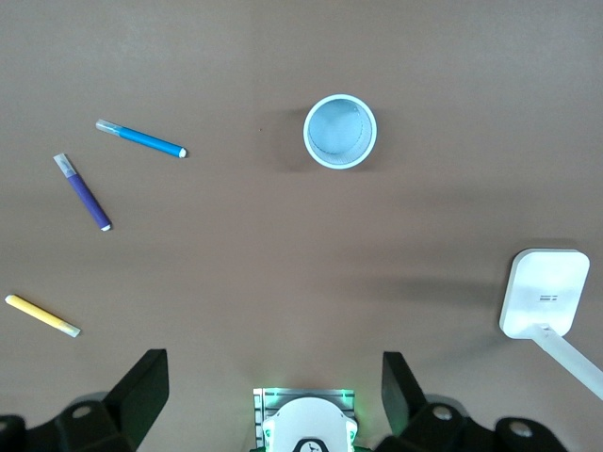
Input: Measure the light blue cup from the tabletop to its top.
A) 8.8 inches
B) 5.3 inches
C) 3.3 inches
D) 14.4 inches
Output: C
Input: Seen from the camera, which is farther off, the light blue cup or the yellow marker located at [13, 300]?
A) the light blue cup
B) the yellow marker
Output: B
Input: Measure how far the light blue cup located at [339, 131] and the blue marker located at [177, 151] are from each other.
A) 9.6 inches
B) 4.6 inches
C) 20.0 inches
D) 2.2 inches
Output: A
